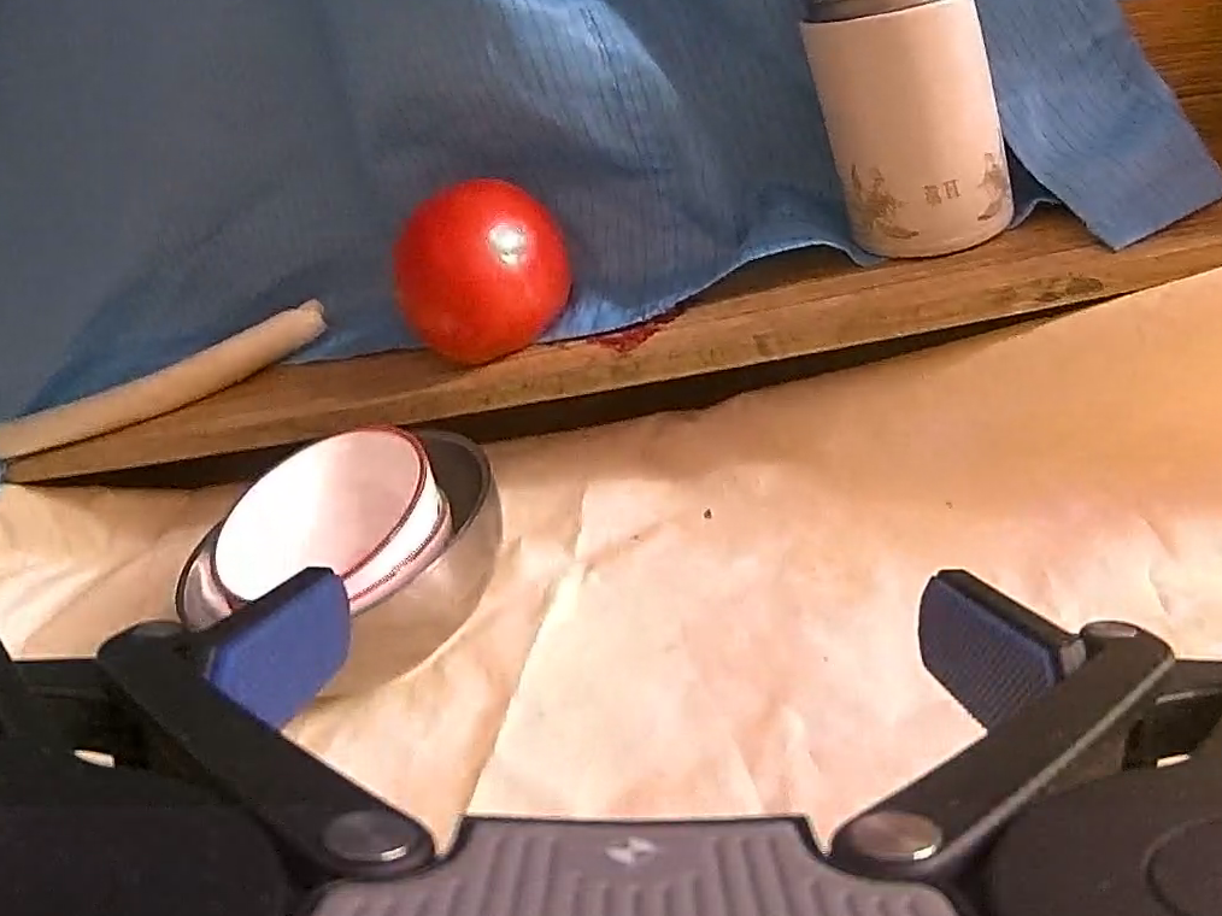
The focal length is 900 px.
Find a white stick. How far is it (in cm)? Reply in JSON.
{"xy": [154, 393], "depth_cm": 40.9}
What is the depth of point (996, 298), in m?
0.284
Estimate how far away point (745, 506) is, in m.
0.328
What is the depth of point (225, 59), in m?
0.378
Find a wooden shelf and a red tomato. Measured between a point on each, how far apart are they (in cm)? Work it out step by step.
Wooden shelf: pixel (745, 321), depth ≈ 31.7 cm
Red tomato: pixel (482, 269), depth ≈ 32.7 cm
Difference in the image plane ≈ 9.8 cm
Depth difference = 32.7 - 31.7 = 1.0 cm
Distance = sqrt(difference in the image plane^2 + depth difference^2) = sqrt(9.8^2 + 1.0^2) = 9.9 cm
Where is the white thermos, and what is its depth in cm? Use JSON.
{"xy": [908, 104], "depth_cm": 28.9}
